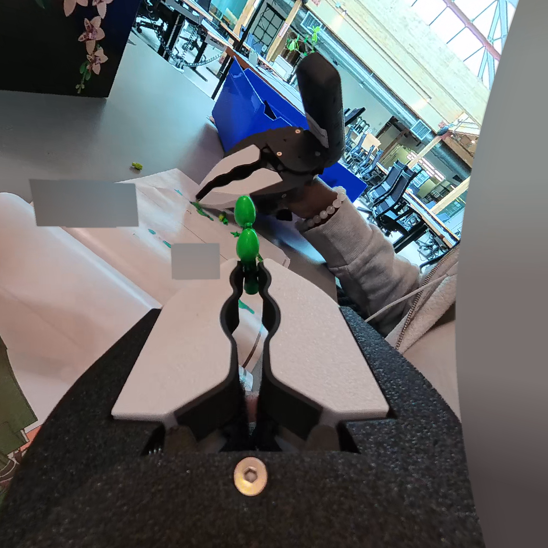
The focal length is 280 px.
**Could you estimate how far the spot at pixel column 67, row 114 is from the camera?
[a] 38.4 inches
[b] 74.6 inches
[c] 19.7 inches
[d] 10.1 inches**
[d] 10.1 inches

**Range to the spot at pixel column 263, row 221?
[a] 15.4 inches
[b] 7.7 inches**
[a] 15.4 inches

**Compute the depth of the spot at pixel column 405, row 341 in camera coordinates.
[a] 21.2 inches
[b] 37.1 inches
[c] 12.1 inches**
[c] 12.1 inches

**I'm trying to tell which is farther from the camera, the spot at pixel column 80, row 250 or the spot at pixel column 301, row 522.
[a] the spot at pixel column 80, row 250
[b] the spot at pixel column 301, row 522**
[a] the spot at pixel column 80, row 250

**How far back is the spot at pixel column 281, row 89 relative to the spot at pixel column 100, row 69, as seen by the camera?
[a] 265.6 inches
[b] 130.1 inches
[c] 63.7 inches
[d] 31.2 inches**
[c] 63.7 inches

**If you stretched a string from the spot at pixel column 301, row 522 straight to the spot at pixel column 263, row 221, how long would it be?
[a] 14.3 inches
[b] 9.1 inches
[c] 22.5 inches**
[a] 14.3 inches

